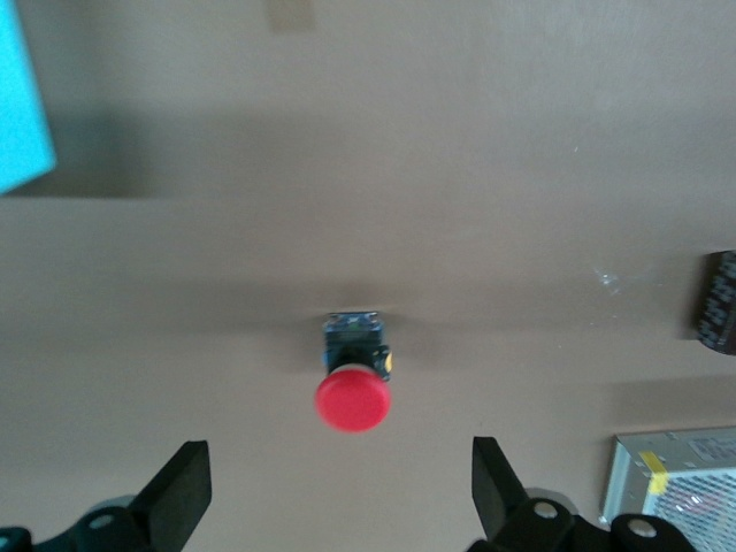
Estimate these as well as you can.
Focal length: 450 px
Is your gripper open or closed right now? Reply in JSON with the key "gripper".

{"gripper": "open"}

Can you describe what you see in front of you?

I see a plain greyish surface with a red round-topped push button near the middle. A bright cyan object is at the upper left, and a dark patterned object and a metal box with a perforated panel are over on the right. My two black gripper fingers show at the bottom.

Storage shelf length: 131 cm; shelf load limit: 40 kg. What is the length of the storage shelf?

131 cm

Estimate the distance that separates the spot at x=703, y=416 and the cyan box at x=22, y=98. Use centimetres.

around 48.2 centimetres

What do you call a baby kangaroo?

A baby kangaroo is called a joey.

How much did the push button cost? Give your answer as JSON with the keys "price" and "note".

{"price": null, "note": "I can't tell the price from a photo"}

Could you estimate how far the cyan box at x=22, y=98 is from the camera (centimetres)?

around 22.9 centimetres

